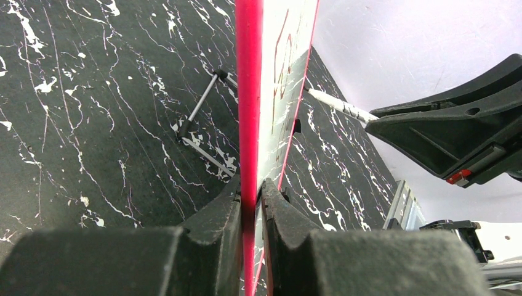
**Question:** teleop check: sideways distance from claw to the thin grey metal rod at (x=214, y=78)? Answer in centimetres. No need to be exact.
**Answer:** left 6

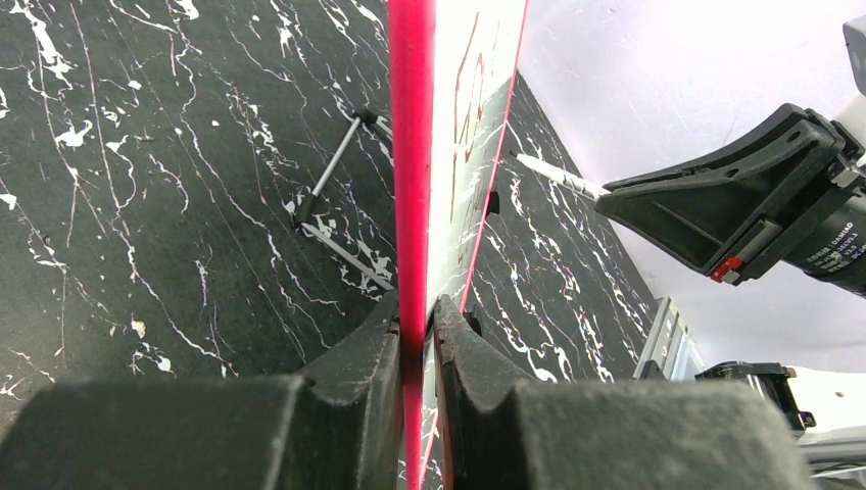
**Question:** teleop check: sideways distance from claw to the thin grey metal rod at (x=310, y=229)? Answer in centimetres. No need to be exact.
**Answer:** left 8

